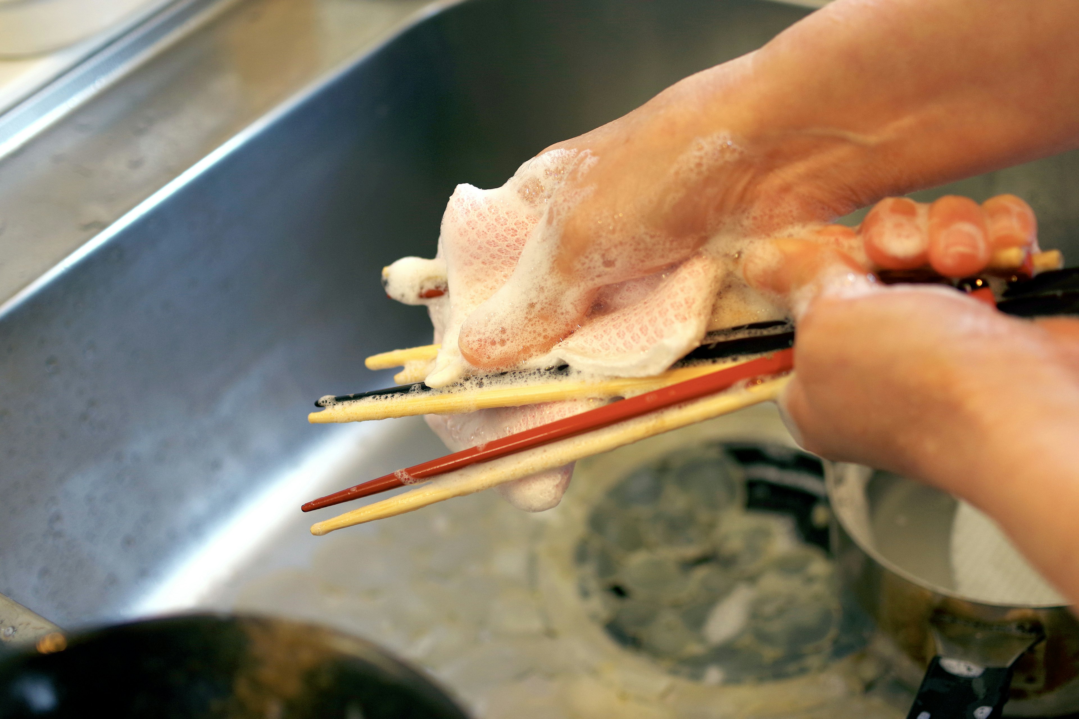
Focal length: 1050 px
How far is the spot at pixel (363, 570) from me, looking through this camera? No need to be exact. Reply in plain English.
From where the picture was taken, the spot at pixel (363, 570) is about 49 cm away.
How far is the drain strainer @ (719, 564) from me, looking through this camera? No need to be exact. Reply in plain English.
From where the picture was taken, the drain strainer @ (719, 564) is about 48 cm away.
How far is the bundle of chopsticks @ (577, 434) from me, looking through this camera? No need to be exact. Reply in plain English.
From where the picture was taken, the bundle of chopsticks @ (577, 434) is about 30 cm away.
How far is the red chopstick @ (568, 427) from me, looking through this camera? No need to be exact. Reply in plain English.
From where the picture was taken, the red chopstick @ (568, 427) is about 30 cm away.
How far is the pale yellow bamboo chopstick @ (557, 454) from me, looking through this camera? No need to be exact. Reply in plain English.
From where the picture was taken, the pale yellow bamboo chopstick @ (557, 454) is about 31 cm away.
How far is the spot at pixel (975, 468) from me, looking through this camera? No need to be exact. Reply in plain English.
From where the picture was taken, the spot at pixel (975, 468) is about 23 cm away.
